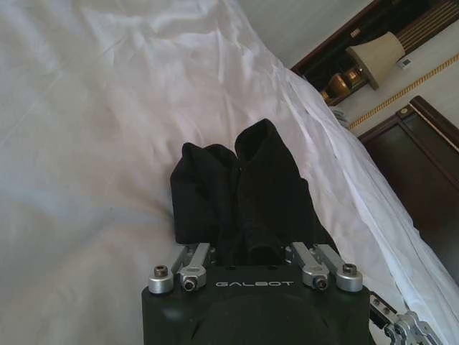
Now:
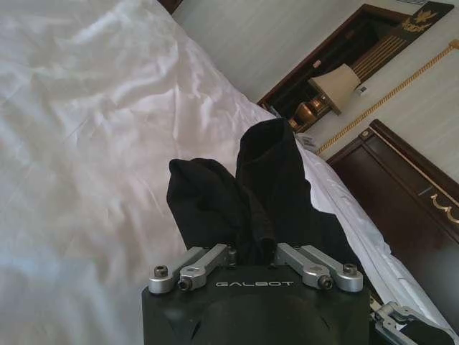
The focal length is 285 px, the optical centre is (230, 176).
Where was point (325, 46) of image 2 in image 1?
[367, 12]
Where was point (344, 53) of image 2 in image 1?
[387, 22]
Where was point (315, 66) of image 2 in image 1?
[353, 35]
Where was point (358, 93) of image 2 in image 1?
[399, 67]
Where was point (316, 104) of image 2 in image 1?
[352, 76]
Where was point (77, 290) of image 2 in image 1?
[118, 242]
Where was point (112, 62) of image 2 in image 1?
out of view
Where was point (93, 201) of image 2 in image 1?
[135, 133]
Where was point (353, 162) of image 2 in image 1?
[388, 141]
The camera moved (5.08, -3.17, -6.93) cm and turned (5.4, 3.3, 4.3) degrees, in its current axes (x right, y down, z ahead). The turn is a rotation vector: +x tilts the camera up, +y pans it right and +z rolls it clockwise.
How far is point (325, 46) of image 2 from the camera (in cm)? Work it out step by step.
In image 1: (367, 12)
Lens distortion: small
Corrected for the turn = (367, 12) rotated by (-5.4, -3.3, -4.3) degrees = (331, 41)
Parallax in x = 331 - 325 = 6 px, too small to triangulate
Depth by eye ≈ 345.6 cm
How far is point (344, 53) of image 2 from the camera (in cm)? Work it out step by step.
In image 1: (387, 22)
Lens distortion: small
Corrected for the turn = (387, 22) rotated by (-5.4, -3.3, -4.3) degrees = (350, 49)
Parallax in x = 350 - 344 = 6 px, too small to triangulate
Depth by eye ≈ 345.9 cm
